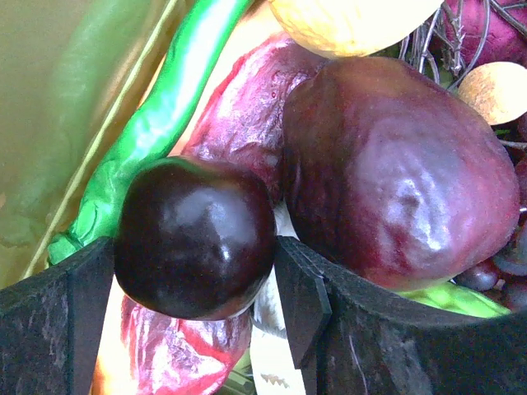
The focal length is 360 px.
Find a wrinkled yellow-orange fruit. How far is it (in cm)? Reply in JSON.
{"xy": [498, 90], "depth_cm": 10.8}
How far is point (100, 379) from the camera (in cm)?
17.8
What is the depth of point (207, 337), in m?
0.178
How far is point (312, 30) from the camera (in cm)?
11.8
